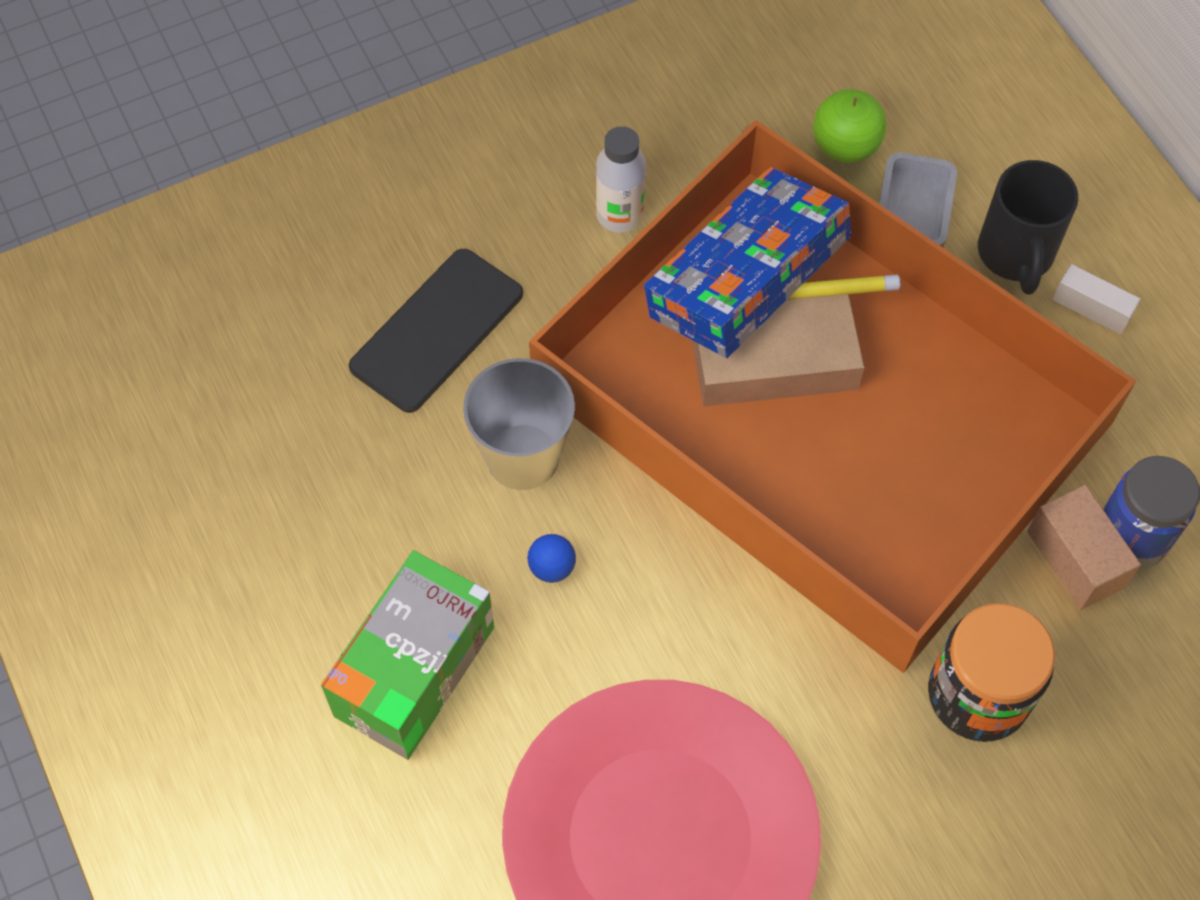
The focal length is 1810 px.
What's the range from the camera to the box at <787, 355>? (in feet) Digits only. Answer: 5
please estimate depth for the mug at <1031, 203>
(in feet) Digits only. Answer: 5
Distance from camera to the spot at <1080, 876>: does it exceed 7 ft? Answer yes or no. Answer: No.
